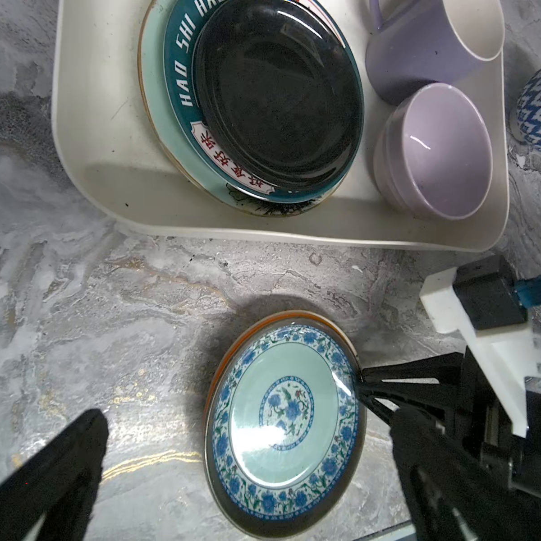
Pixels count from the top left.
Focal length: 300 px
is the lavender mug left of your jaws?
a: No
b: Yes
a: No
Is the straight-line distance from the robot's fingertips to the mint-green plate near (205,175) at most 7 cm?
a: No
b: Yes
a: No
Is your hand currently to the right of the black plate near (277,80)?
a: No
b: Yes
a: No
